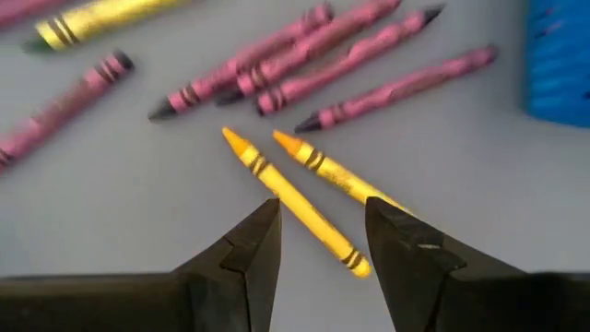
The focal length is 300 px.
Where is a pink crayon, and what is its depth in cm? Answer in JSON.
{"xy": [427, 78], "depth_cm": 13.2}
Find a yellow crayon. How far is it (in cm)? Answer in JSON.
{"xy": [261, 167], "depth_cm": 13.3}
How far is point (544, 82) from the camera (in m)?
0.122
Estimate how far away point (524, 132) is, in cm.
13.7
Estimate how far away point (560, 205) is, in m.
0.141
